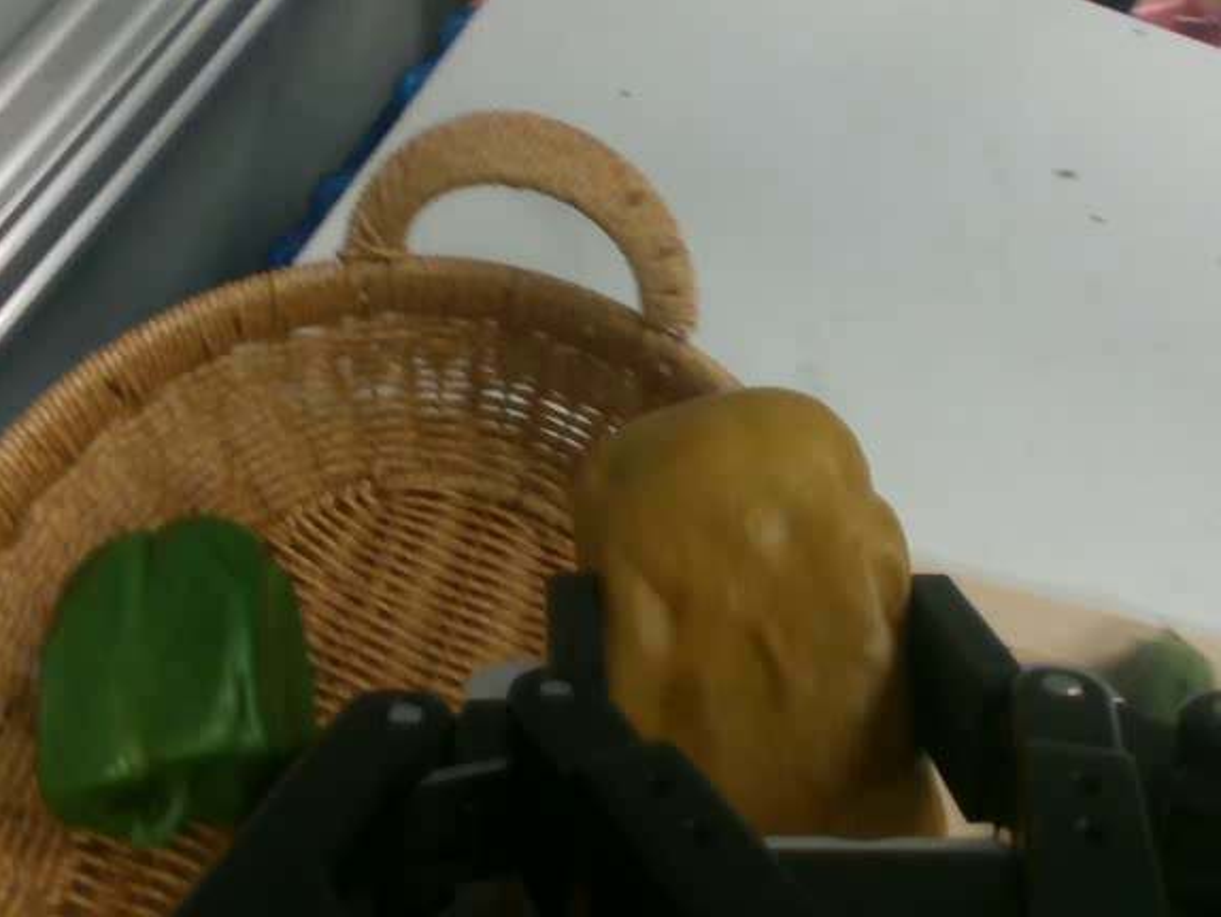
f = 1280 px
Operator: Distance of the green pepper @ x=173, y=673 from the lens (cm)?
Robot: Somewhere near 33.5 cm.
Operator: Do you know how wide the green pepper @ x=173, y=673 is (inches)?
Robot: Maybe 2.9 in.
